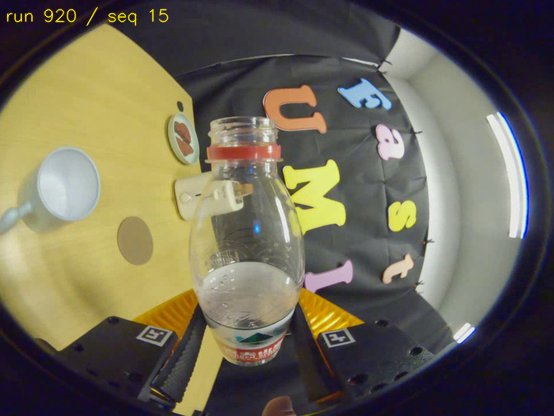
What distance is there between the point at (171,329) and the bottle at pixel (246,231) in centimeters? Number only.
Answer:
7.6
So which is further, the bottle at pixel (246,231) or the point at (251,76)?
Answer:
point at (251,76)
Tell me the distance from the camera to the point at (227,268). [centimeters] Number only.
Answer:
8.1
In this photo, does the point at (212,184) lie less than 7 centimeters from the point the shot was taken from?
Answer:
No
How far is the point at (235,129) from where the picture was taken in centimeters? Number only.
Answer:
7.8
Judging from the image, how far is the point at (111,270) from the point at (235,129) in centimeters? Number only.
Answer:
32.8
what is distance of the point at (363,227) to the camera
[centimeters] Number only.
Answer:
96.2
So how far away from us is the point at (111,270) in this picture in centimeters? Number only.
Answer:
20.9
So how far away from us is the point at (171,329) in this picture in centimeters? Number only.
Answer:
6.9
